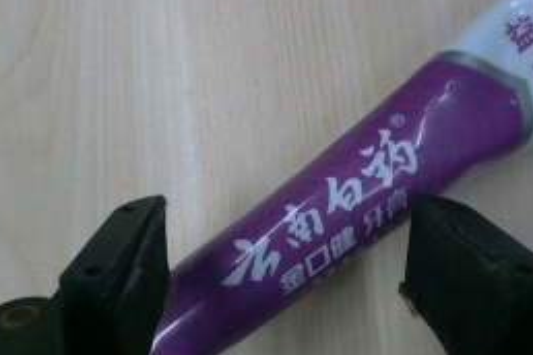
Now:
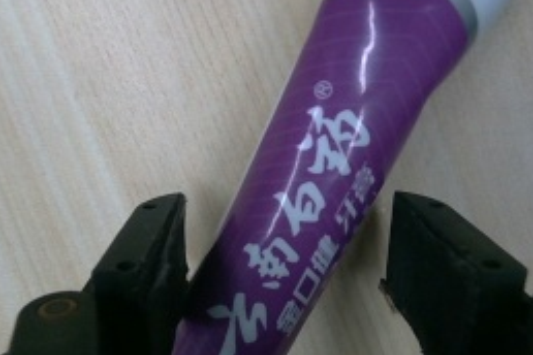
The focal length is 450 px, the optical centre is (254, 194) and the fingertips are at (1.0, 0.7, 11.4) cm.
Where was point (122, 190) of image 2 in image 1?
[200, 173]
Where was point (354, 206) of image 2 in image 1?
[382, 217]
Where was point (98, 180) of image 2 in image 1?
[184, 162]
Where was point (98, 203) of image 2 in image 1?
[177, 179]
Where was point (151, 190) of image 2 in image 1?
[224, 179]
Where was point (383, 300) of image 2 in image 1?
[402, 304]
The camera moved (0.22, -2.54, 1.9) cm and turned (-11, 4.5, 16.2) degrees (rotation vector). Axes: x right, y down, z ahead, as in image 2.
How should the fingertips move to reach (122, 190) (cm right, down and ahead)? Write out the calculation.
In image 1: (200, 173)
Lens distortion: small
Without the rotation = (200, 173) rotated by (11, -4.5, -16.2) degrees = (146, 107)
Parallax in y = 107 - 190 = -83 px
Pixels from centre = 107 - 194 = -87 px
Depth = (focal length × move down - pixels from centre × move ahead) / parallax = (450 × (-2.54) - (-87) × 1.9) / (-83) = (-1143 - (-165.3)) / (-83) = -977.7 / (-83) = 11.8 cm
Right of the camera = (x - centre x) × depth / focal length = (122 - 254) × 11.8 / 450 = -3.5 cm
Down from the camera = (y - centre y) × depth / focal length = (190 - 194) × 11.8 / 450 = -0.1 cm
Offset = (right, down, depth) - fingertips = (-3.5, -0.1, 11.8) - (1.0, 0.7, 11.4) = (-4.5, -0.8, 0.4) cm
If I closed now, would that point be between the fingertips? maybe
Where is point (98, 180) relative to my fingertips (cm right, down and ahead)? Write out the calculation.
In image 1: (184, 162)
Lens distortion: small
Without the rotation = (184, 162) rotated by (11, -4.5, -16.2) degrees = (126, 100)
Parallax in y = 100 - 180 = -80 px
Pixels from centre = 100 - 194 = -94 px
Depth = (focal length × move down - pixels from centre × move ahead) / parallax = (450 × (-2.54) - (-94) × 1.9) / (-80) = (-1143 - (-178.6)) / (-80) = -964.4 / (-80) = 12.1 cm
Right of the camera = (x - centre x) × depth / focal length = (98 - 254) × 12.1 / 450 = -4.2 cm
Down from the camera = (y - centre y) × depth / focal length = (180 - 194) × 12.1 / 450 = -0.4 cm
Offset = (right, down, depth) - fingertips = (-4.2, -0.4, 12.1) - (1.0, 0.7, 11.4) = (-5.2, -1.1, 0.7) cm
If I closed now, would that point be between the fingertips? no
